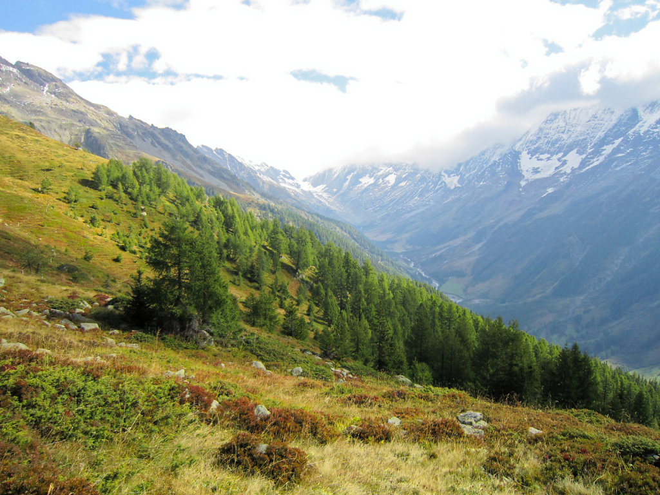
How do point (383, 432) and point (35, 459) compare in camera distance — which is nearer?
point (35, 459)

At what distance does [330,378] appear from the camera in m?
22.8

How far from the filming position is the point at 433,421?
11984mm

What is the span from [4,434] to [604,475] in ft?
43.1

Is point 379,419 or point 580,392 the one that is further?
point 580,392

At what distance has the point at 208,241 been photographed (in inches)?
1171

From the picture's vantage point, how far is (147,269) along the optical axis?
57.2 m

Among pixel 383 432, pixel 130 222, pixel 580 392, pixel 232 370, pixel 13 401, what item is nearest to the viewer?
pixel 13 401

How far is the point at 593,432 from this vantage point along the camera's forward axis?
12.1 meters

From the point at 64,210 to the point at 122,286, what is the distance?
3276cm

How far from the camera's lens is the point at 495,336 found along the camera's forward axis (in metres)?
42.7

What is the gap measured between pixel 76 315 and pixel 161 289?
5654 millimetres

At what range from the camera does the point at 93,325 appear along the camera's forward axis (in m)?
20.6

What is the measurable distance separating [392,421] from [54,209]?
75.1m

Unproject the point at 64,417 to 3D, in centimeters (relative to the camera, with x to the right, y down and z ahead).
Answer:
(-559, 359, 635)

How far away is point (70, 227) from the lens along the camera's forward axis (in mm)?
55750

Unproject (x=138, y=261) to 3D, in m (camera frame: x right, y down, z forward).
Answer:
(-36.88, 2.67, 58.28)

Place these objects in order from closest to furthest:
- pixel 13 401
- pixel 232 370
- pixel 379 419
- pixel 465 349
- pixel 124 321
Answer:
1. pixel 13 401
2. pixel 379 419
3. pixel 232 370
4. pixel 124 321
5. pixel 465 349

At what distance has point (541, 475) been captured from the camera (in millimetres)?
8102

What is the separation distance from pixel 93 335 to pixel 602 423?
95.7 ft

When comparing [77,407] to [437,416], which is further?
[437,416]

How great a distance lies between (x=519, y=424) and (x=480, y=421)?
1481 millimetres

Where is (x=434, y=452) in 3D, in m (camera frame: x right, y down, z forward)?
(3.13, 6.17, 9.07)
